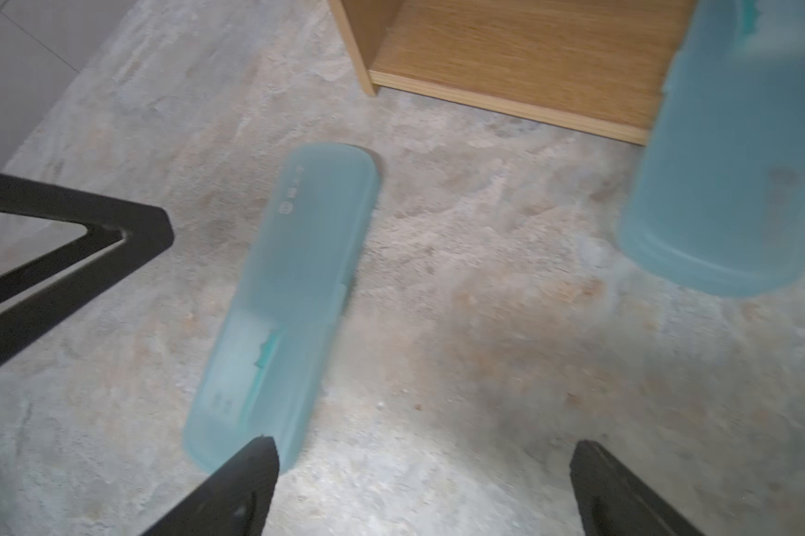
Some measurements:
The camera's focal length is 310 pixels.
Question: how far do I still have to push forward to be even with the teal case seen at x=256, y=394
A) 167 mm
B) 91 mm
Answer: B) 91 mm

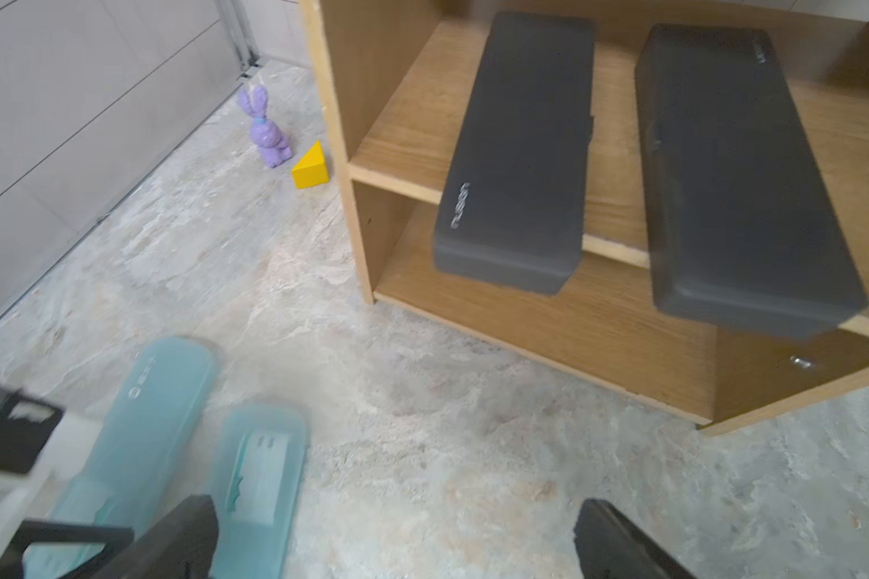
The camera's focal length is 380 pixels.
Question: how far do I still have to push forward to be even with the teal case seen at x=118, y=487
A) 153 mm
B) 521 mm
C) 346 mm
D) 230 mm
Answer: A) 153 mm

